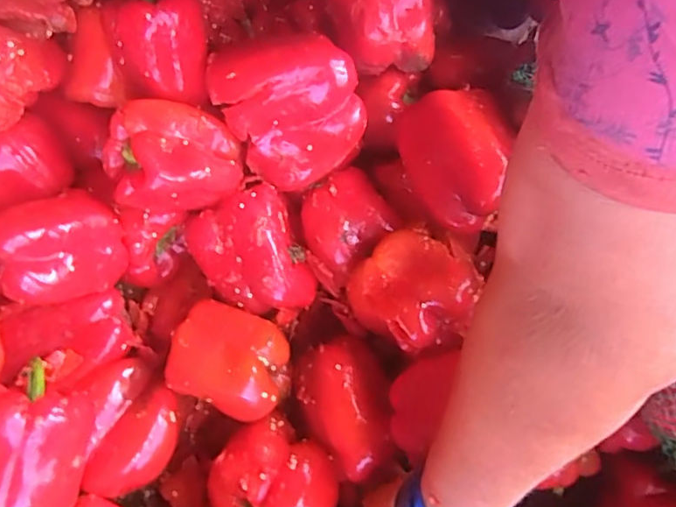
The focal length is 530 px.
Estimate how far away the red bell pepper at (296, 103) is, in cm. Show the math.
Edges: (211, 102), (362, 102)
Physical span ≈ 13.1 cm
Span in pixels = 362 - 211 = 151 px
Distance from the camera = focal length * physical span / span in pixels = 530 * 13.1 / 151 = 46.0 cm
